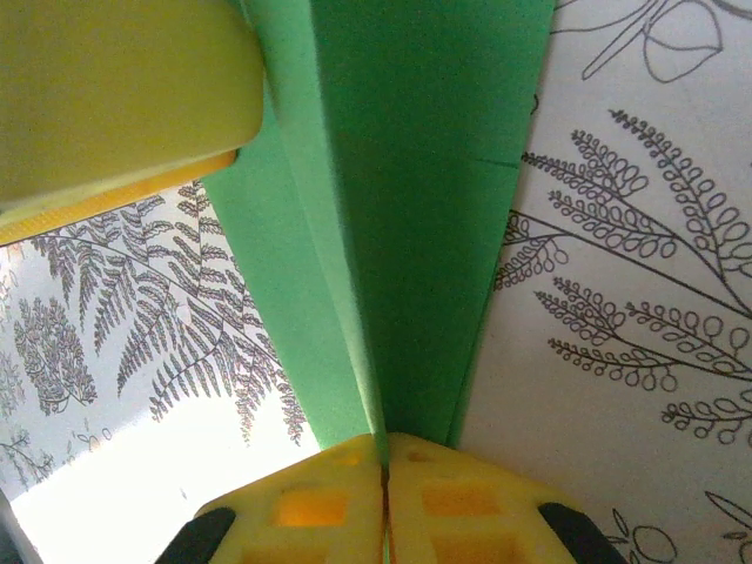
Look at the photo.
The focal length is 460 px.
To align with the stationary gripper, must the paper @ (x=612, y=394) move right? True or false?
False
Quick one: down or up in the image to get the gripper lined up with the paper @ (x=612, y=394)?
Up
